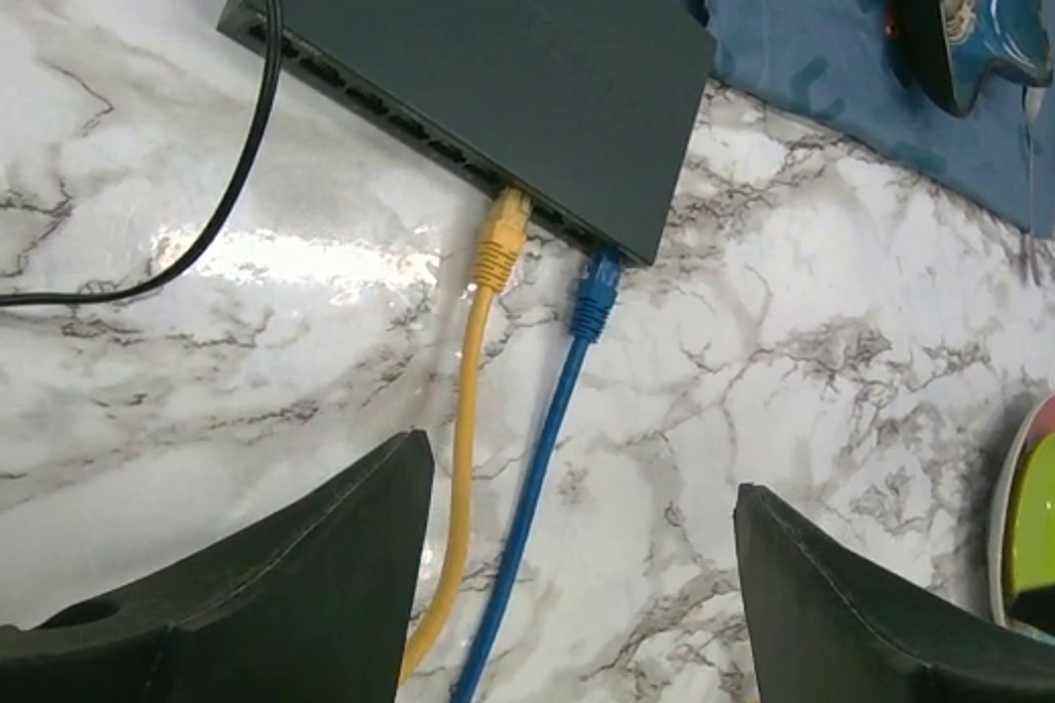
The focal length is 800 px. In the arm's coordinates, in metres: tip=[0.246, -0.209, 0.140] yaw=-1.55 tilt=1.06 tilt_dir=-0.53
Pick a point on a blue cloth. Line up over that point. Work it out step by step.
Blue cloth: pixel (789, 1)
Where the gripper would land: (308, 457)
Gap right in the picture ≈ 0.224 m
Gap up in the picture ≈ 0.201 m
Picture right, in the arm's axes = (cos(yaw), sin(yaw)) = (cos(-1.55), sin(-1.55)) = (0.021, -1.000)
Picture up, in the arm's axes = (-sin(yaw), cos(yaw)) = (1.000, 0.021)
Move = gap right × picture right + gap up × picture up = 0.224 × (0.021, -1.000) + 0.201 × (1.000, 0.021) = (0.206, -0.220) m
New position = tip + move = (0.246, -0.209) + (0.206, -0.220) = (0.452, -0.429) m
Length of the move = √(0.206² + (-0.220)²) = 0.301 m
Already lined up (within 0.02 m)? 0.301 ≥ 0.02, so no
